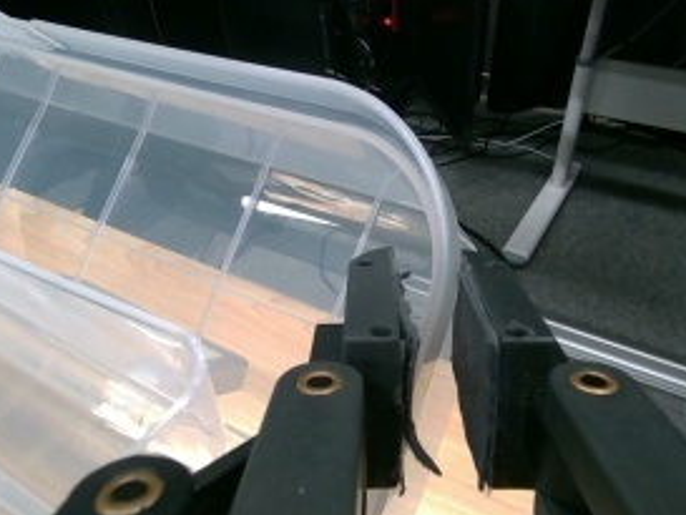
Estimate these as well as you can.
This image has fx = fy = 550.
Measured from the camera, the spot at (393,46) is 1.81 meters away.
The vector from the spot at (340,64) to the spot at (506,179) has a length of 0.59 meters.
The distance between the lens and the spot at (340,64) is 1.57 meters.
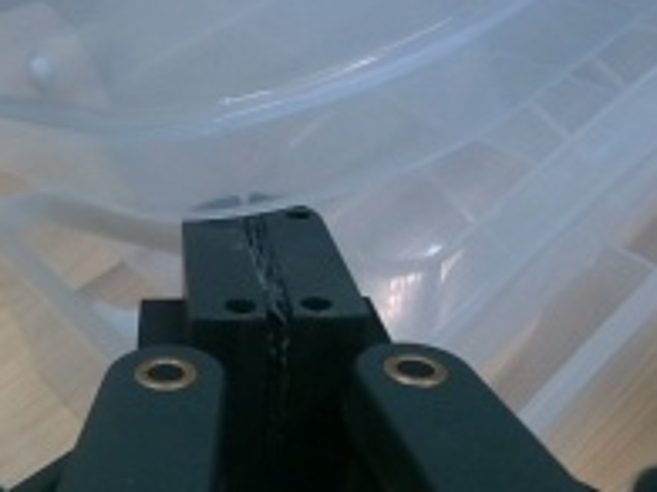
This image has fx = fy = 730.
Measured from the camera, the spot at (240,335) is 0.09 meters away.
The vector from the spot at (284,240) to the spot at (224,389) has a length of 0.04 meters.
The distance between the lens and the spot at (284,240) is 0.11 meters.
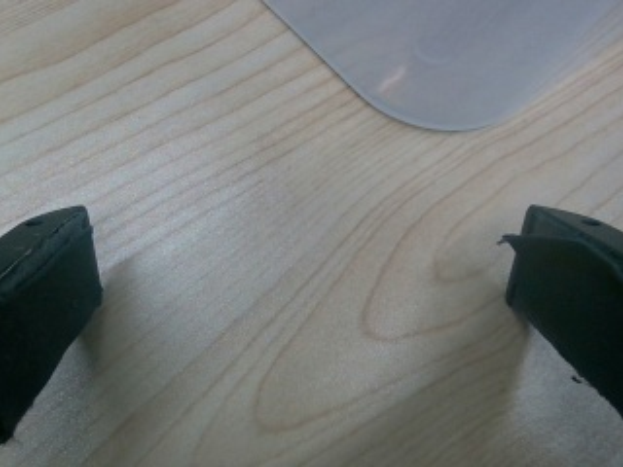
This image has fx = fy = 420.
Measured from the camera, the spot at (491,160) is 0.12 meters away.
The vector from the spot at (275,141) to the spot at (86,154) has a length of 0.05 meters.
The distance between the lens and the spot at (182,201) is 0.11 meters.
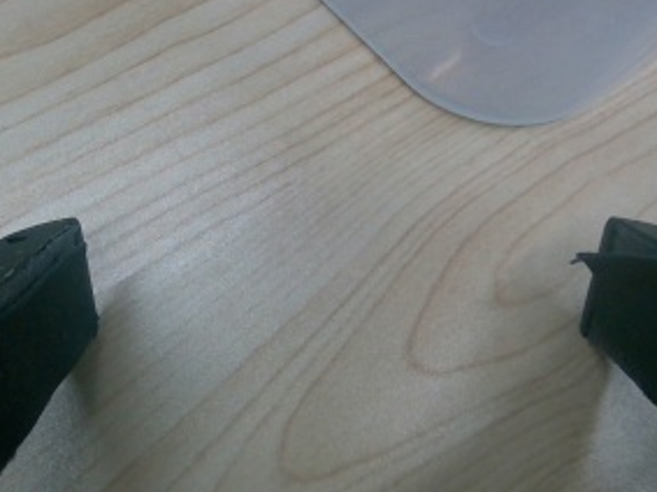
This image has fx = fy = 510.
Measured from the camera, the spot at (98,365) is 0.09 meters away.
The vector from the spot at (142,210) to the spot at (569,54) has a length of 0.11 meters.
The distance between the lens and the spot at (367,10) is 0.13 meters.
